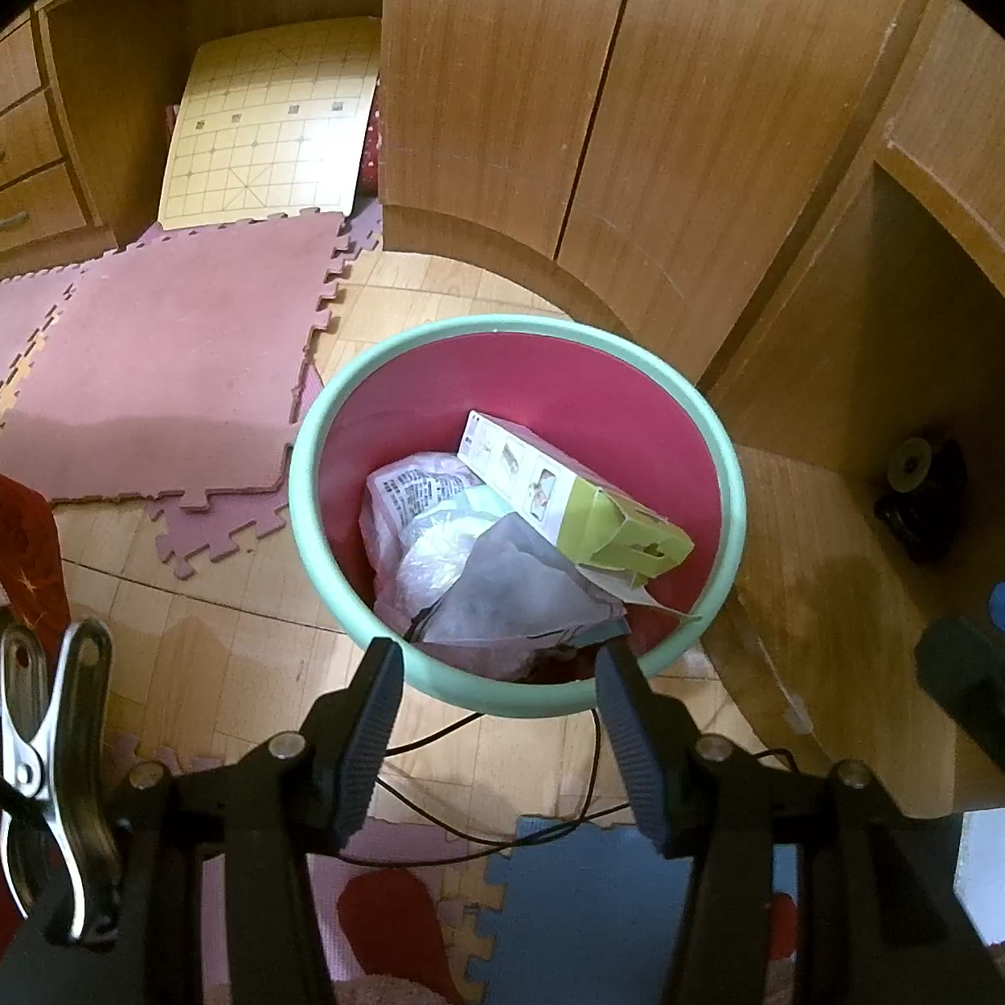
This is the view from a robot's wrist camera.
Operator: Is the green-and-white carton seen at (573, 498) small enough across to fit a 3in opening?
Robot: yes
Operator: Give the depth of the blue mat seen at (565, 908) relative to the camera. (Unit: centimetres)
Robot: From the lens, the blue mat seen at (565, 908) is about 34.7cm away.
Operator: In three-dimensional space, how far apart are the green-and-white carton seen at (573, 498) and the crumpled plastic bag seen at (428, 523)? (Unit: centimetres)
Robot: The estimated distance from the crumpled plastic bag seen at (428, 523) to the green-and-white carton seen at (573, 498) is 11.7cm.
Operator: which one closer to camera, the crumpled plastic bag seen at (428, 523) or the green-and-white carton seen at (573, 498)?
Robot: Between the crumpled plastic bag seen at (428, 523) and the green-and-white carton seen at (573, 498), the one closer to the camera is the green-and-white carton.
